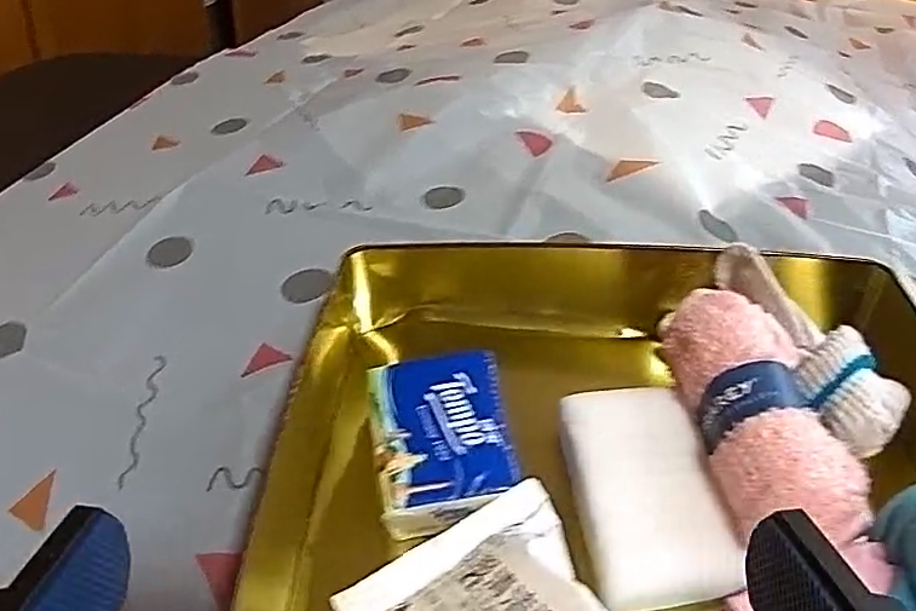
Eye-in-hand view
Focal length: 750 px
**Question:** To put a marker next to the blue tissue pack on the side nearest the white sock roll, should it go on the left or right of the blue tissue pack in the photo?
**Answer:** right

**Question:** To move the white sock roll away from the middle of the image, do I slide it left or right?
**Answer:** right

